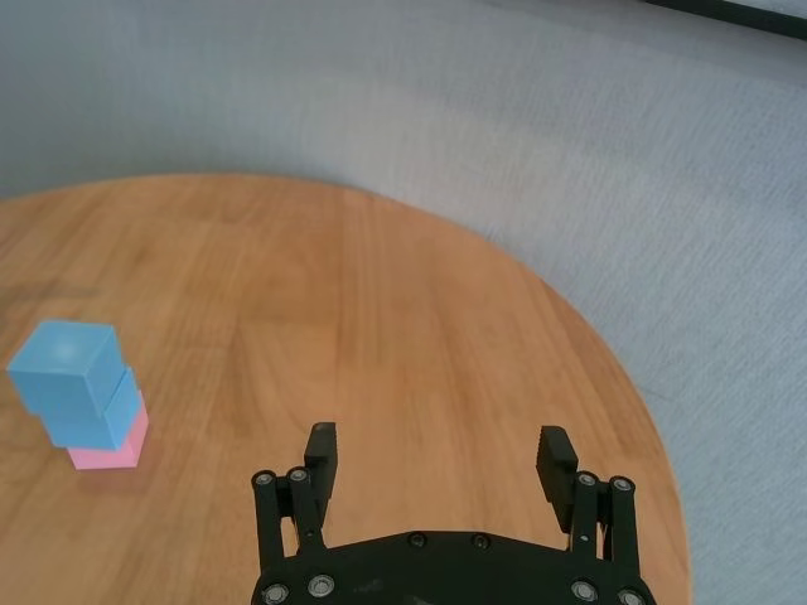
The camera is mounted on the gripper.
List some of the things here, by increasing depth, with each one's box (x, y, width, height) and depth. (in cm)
1. blue cube: [8, 320, 117, 100]; 20.6 cm
2. blue cube: [42, 368, 99, 82]; 23.2 cm
3. pink cube: [67, 397, 82, 73]; 26.1 cm

